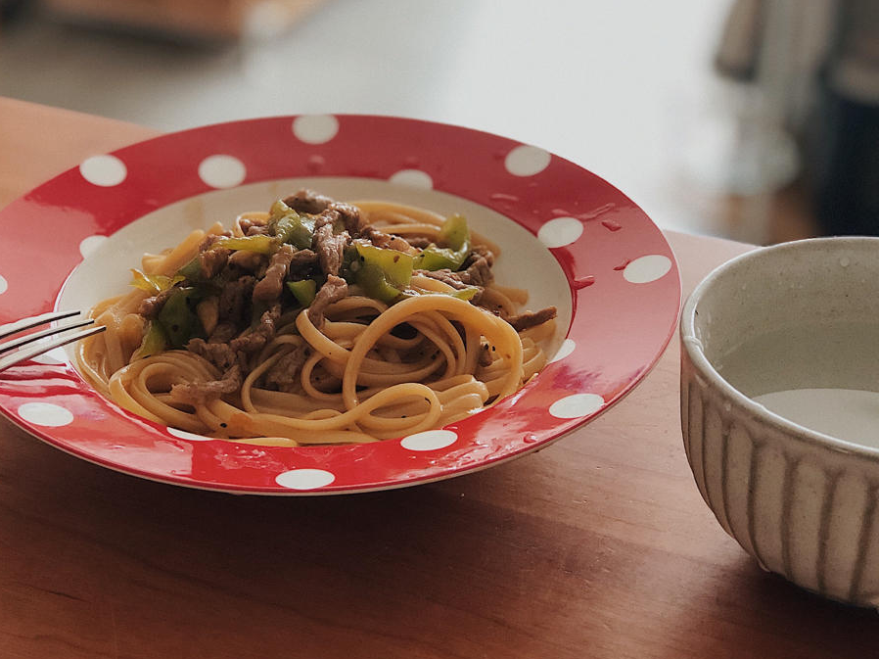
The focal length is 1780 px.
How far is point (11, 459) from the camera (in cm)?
53.4
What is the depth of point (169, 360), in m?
0.56
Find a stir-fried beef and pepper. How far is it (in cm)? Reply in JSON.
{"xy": [298, 282], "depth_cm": 56.0}
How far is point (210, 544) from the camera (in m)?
0.50
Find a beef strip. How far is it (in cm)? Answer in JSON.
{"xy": [325, 209], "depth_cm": 59.3}
